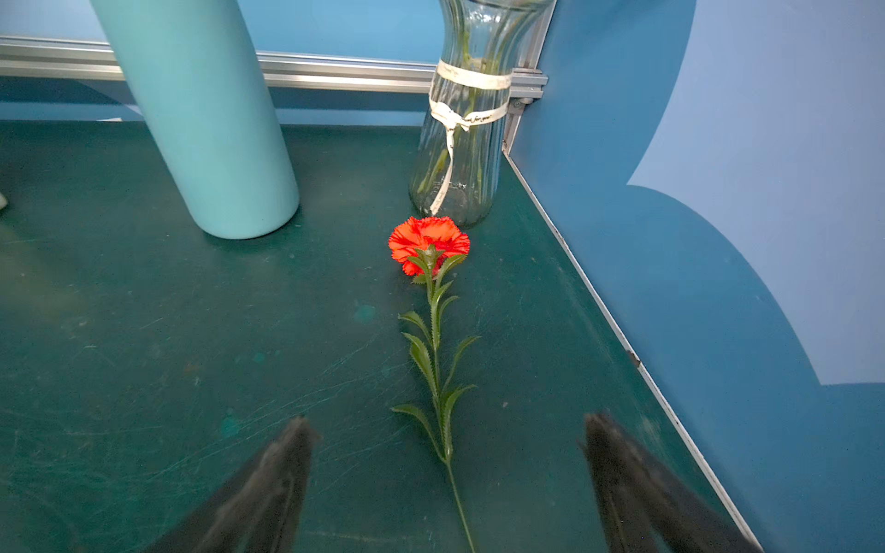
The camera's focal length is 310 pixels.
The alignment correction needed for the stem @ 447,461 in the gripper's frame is 0.1 inches to the right and 5.0 inches down.
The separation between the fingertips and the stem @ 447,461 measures 5.8 inches.
